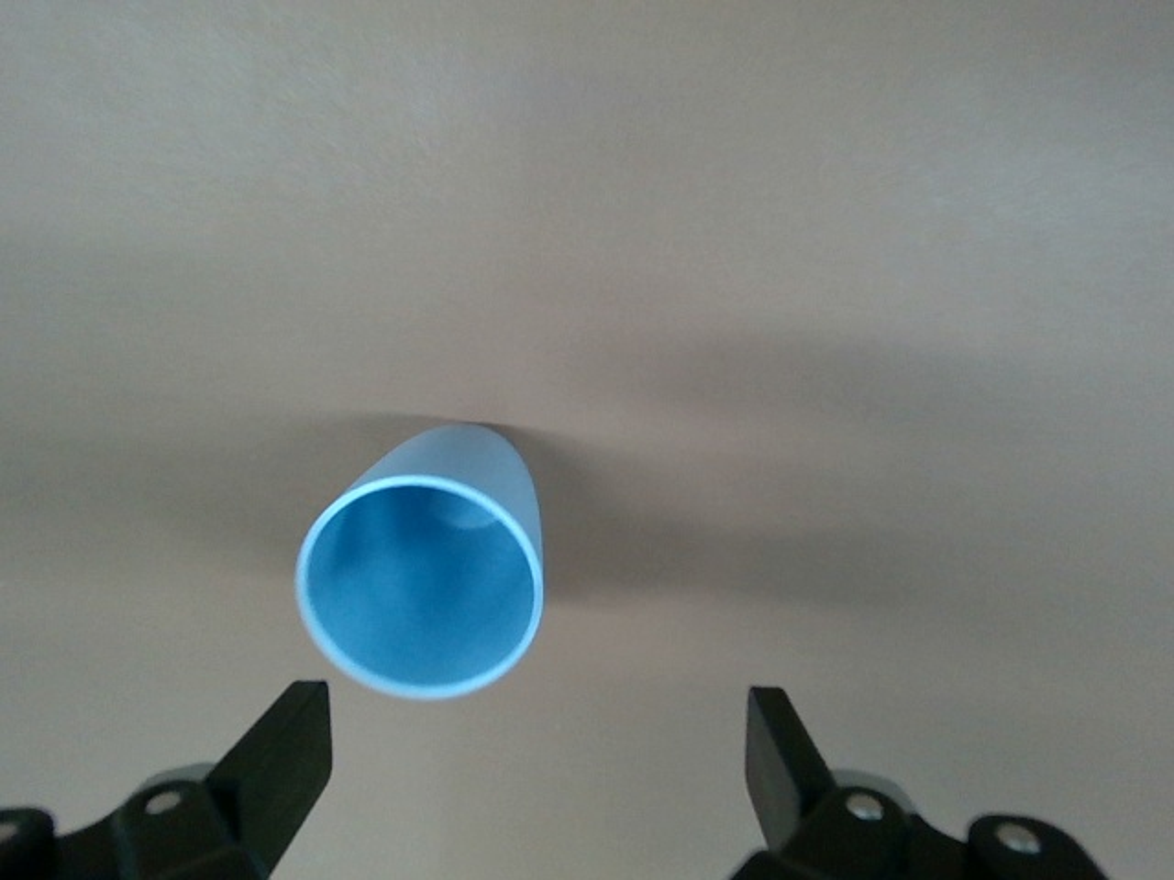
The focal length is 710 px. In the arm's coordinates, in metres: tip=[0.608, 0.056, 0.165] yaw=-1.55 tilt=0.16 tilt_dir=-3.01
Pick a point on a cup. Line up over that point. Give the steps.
Cup: pixel (426, 574)
Where the gripper would land: (557, 473)
Offset right in the image ≈ -0.055 m
Offset up in the image ≈ -0.031 m
Image right, in the arm's axes = (cos(yaw), sin(yaw)) = (cos(-1.55), sin(-1.55)) = (0.021, -1.000)
Image up, in the arm's axes = (-sin(yaw), cos(yaw)) = (1.000, 0.021)
Move = offset right × image right + offset up × image up = -0.055 × (0.021, -1.000) + (-0.031) × (1.000, 0.021) = (-0.032, 0.054) m
New position = tip + move = (0.608, 0.056) + (-0.032, 0.054) = (0.576, 0.110) m
Distance to move = √((-0.032)² + 0.054²) = 0.063 m
Lined up before moving (within 0.02 m)? 0.063 ≥ 0.02, so no
